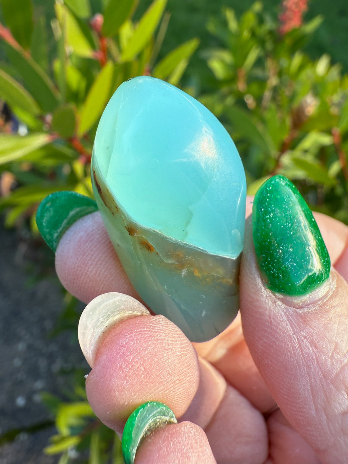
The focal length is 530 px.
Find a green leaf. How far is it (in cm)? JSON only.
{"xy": [96, 99], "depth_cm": 26.8}
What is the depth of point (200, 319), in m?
0.224
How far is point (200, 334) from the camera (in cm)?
23.3
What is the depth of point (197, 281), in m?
0.212
